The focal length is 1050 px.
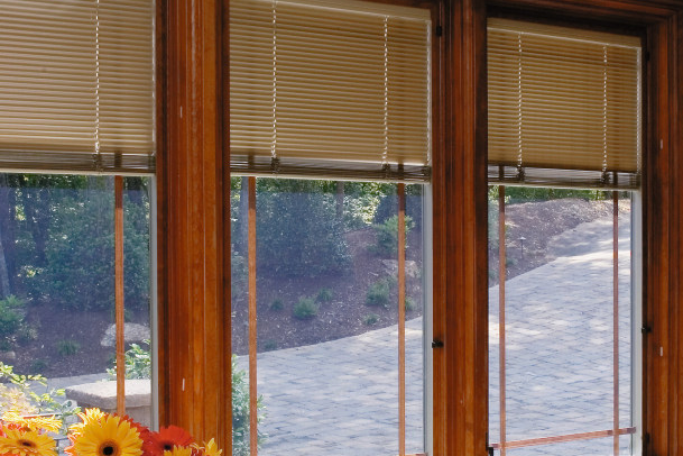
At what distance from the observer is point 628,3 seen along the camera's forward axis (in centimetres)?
285

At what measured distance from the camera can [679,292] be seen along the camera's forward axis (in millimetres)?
2906

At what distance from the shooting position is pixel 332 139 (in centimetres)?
243

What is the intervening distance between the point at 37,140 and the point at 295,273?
0.63 meters

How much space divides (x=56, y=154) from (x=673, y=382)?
1.79 meters

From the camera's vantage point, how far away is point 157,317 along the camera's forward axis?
86.8 inches

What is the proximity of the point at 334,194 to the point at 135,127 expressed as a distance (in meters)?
0.49

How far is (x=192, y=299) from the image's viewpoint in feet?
7.07

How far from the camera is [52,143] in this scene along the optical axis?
210 centimetres

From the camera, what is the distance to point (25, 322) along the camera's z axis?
6.81ft

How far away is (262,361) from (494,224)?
73cm

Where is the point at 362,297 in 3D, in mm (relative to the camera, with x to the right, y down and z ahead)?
(51, 164, 2475)

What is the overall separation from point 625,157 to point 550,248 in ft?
1.23

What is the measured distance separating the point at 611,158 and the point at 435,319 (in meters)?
0.74

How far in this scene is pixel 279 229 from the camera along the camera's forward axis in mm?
2366

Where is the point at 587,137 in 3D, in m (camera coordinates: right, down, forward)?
(0.66, -0.24, 2.86)

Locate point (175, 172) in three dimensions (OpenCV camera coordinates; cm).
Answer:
(-34, -11, 219)

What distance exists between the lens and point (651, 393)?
2942 mm

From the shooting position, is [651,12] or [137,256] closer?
[137,256]

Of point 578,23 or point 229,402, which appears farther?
point 578,23

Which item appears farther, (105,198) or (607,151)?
(607,151)
